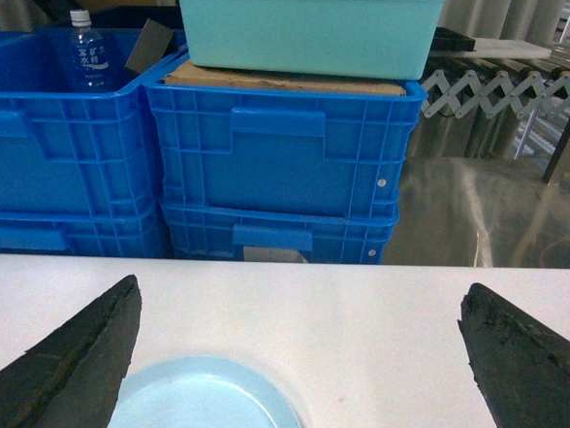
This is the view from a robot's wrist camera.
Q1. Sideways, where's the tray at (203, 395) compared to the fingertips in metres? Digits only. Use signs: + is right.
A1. -0.066

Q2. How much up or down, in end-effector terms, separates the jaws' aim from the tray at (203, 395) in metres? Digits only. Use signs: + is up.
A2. -0.241

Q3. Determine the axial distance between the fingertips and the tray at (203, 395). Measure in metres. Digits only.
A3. 0.131

